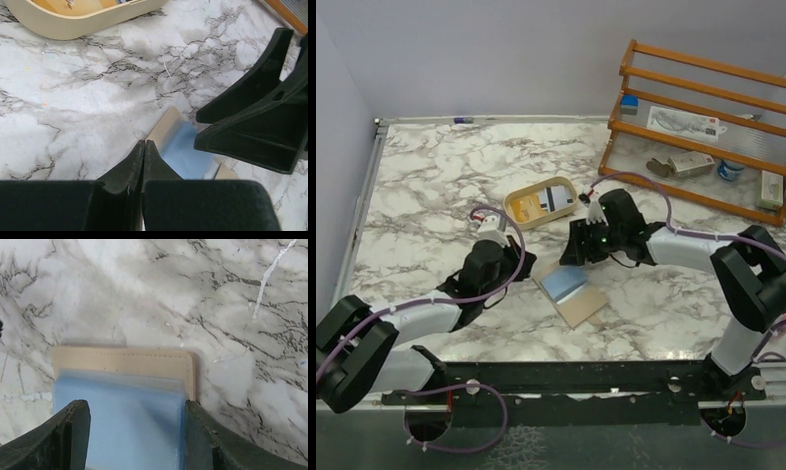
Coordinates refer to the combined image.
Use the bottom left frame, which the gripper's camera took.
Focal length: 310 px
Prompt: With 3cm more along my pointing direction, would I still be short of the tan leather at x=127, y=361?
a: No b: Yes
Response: b: Yes

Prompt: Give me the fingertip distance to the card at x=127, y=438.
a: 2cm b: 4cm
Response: b: 4cm

